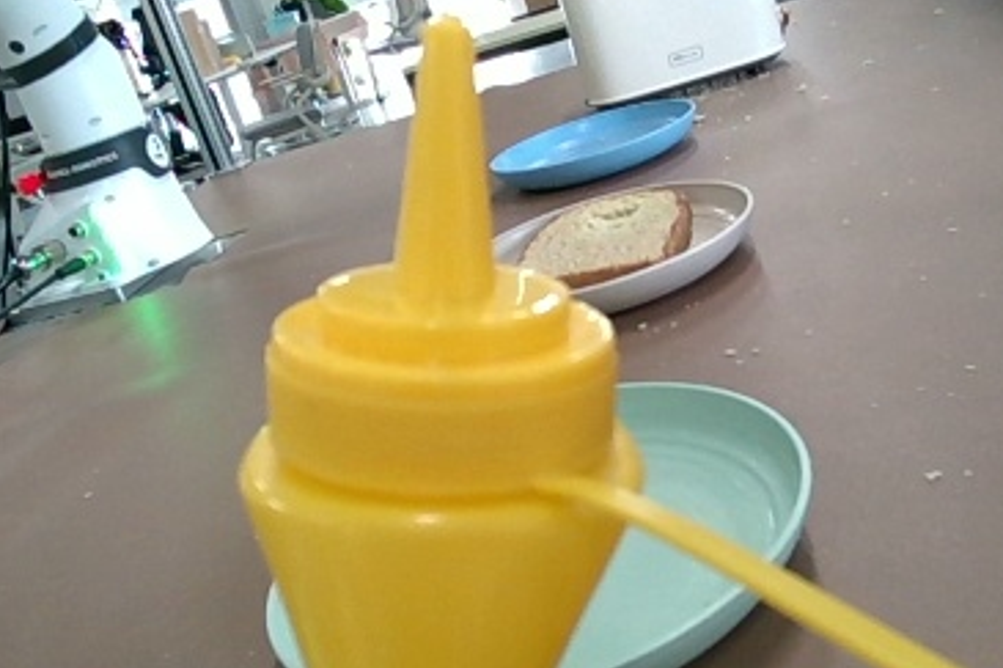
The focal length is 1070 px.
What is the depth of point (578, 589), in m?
0.11
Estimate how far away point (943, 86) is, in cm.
88.6
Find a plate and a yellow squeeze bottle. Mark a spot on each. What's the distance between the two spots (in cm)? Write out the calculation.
Plate: pixel (726, 460), depth ≈ 41.0 cm
Yellow squeeze bottle: pixel (441, 383), depth ≈ 10.2 cm
Offset in the image plane ≈ 9.3 cm
Depth offset = 41.0 - 10.2 = 30.8 cm
Straight-line distance = √(offset in the image plane² + depth offset²) = √(9.3² + 30.8²) = 32.2 cm
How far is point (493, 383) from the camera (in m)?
0.10
